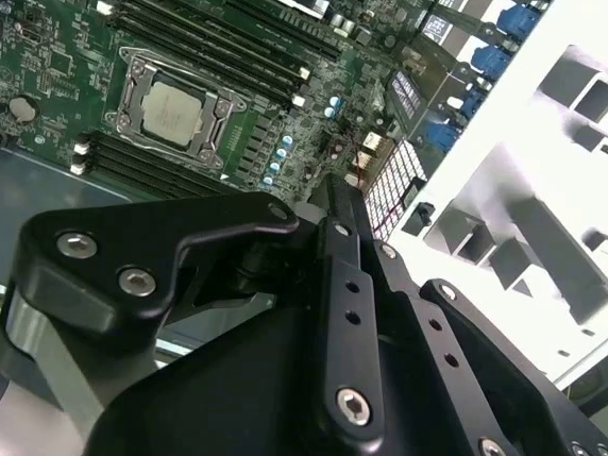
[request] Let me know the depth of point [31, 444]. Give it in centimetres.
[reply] About 38.7cm
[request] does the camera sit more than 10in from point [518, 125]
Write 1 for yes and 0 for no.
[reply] 1
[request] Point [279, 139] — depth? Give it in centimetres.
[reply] About 34.9cm
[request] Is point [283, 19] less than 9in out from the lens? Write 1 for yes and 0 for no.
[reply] 0
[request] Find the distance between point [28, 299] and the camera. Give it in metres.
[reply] About 0.073m
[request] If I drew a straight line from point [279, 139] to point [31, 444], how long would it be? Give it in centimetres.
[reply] About 35.8cm
